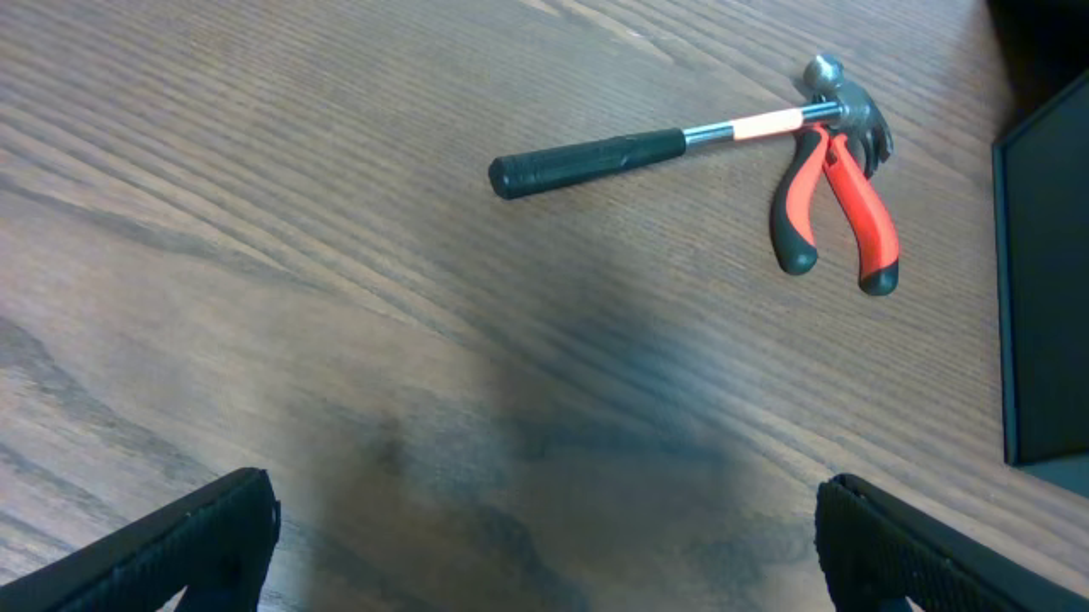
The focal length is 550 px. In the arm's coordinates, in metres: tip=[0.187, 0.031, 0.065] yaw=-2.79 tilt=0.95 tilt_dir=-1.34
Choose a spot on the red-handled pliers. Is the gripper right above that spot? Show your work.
Red-handled pliers: at (822, 147)
Spot straight below the gripper: (499, 540)
Error right in the picture ≈ 0.134 m
Error up in the picture ≈ 0.164 m
Picture right, in the arm's axes = (cos(yaw), sin(yaw)) = (cos(-2.79), sin(-2.79)) = (-0.939, -0.344)
Picture up, in the arm's axes = (-sin(yaw), cos(yaw)) = (0.344, -0.939)
Move = error right * picture right + error up * picture up = 0.134 * (-0.939, -0.344) + 0.164 * (0.344, -0.939) = (-0.069, -0.200) m
Goal = tip + move = (0.187, 0.031) + (-0.069, -0.200) = (0.118, -0.169) m
Length of the move = sqrt((-0.069)^2 + (-0.200)^2) = 0.212 m
Lined up (within 0.02 m)? 0.212 >= 0.02, so no
